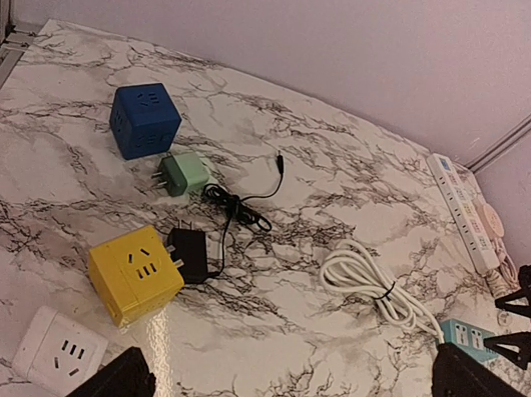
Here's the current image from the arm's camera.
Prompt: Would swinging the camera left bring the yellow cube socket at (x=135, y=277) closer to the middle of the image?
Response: yes

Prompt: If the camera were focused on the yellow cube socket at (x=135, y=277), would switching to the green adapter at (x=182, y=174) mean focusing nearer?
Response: no

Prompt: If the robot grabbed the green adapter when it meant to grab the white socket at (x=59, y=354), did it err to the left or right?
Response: right

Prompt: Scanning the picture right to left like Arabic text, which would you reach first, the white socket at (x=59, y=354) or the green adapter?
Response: the green adapter

